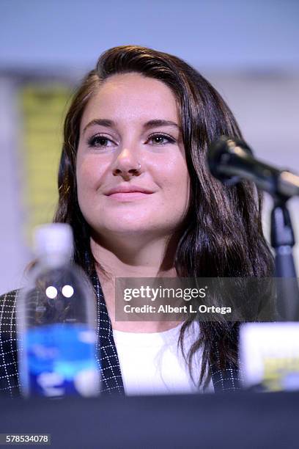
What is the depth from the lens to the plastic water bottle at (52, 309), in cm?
258.0
